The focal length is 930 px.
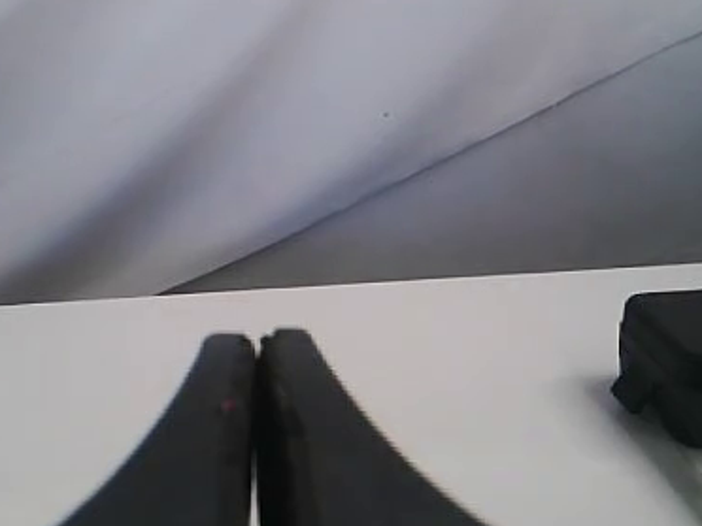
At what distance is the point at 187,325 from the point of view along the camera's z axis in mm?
651

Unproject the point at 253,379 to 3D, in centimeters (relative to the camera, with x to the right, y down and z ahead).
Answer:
(-1.1, 1.3, 10.2)

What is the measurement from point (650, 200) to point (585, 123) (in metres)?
0.123

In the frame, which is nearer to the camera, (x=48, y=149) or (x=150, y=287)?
(x=48, y=149)

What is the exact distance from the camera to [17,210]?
0.927m

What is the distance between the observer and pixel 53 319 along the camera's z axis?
0.662 metres

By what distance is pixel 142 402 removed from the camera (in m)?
0.561

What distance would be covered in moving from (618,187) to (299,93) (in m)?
0.371

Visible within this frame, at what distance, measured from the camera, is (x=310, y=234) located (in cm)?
100.6

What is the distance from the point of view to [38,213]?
36.75 inches

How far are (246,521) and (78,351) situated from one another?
572 millimetres

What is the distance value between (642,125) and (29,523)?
0.786 metres

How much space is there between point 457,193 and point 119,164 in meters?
0.363

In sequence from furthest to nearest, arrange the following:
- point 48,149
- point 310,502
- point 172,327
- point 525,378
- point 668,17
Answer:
point 668,17 > point 48,149 > point 172,327 > point 525,378 > point 310,502

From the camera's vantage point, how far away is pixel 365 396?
0.570 metres

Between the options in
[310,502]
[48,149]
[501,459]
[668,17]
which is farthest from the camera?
[668,17]

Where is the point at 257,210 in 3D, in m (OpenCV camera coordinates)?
(-0.099, -0.056, 0.982)

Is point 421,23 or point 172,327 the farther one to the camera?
point 421,23

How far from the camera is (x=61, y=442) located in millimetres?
524

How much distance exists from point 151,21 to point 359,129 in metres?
0.241

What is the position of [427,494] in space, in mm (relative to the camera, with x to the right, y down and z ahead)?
(6, 19, 82)

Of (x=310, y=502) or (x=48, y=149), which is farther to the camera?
(x=48, y=149)

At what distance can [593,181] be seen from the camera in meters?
1.047
